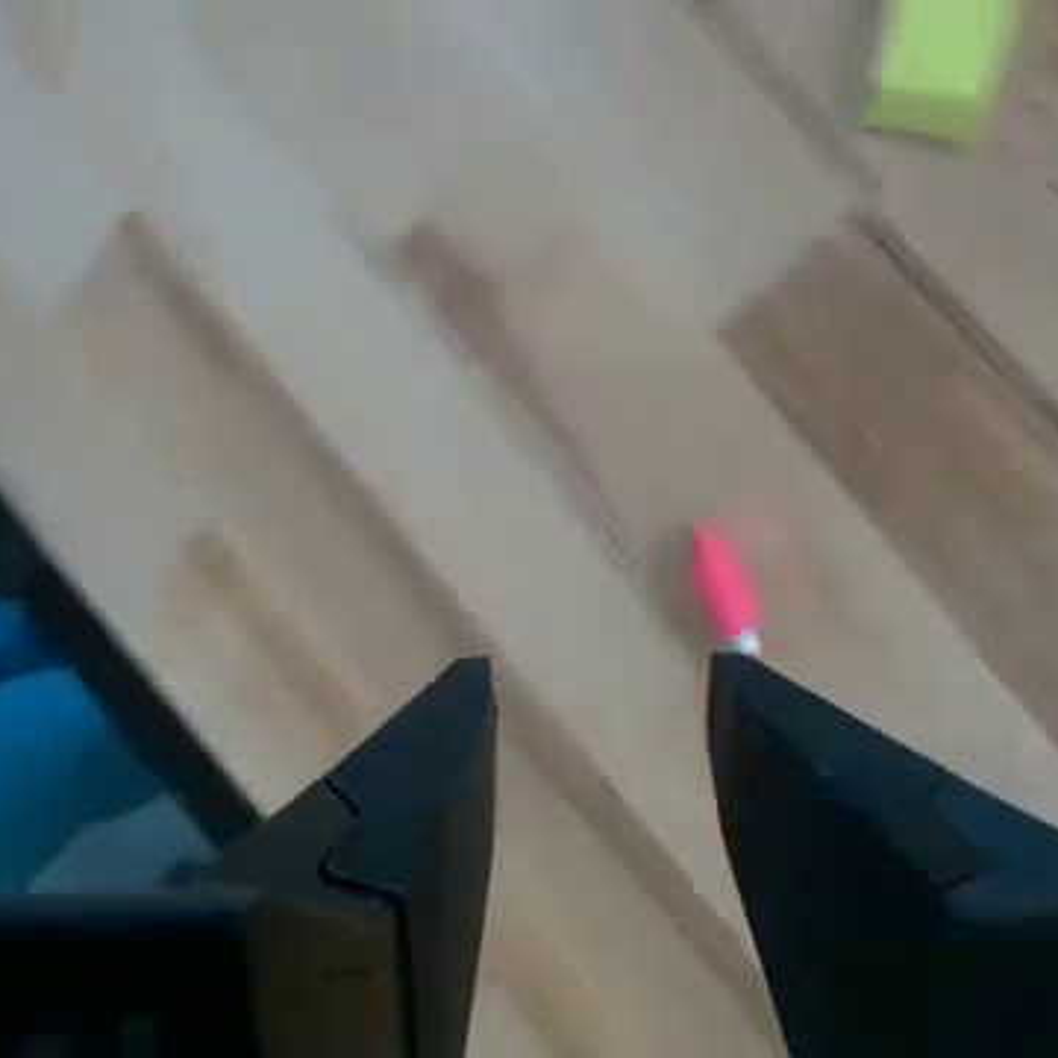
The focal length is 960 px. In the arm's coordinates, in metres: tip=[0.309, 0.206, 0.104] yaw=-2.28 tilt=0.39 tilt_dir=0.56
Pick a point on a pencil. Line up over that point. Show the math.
Pencil: pixel (727, 592)
Going straight down, the gripper lands at: (759, 507)
Error right in the picture ~ -0.005 m
Error up in the picture ~ -0.019 m
Picture right, in the arm's axes = (cos(yaw), sin(yaw)) = (cos(-2.28), sin(-2.28)) = (-0.651, -0.759)
Picture up, in the arm's axes = (-sin(yaw), cos(yaw)) = (0.759, -0.651)
Move = error right * picture right + error up * picture up = -0.005 * (-0.651, -0.759) + (-0.019) * (0.759, -0.651) = (-0.011, 0.016) m
New position = tip + move = (0.309, 0.206) + (-0.011, 0.016) = (0.298, 0.222) m
Length of the move = sqrt((-0.011)**2 + 0.016**2) = 0.019 m
Lined up before moving (within 0.02 m)? 0.019 < 0.02, so yes
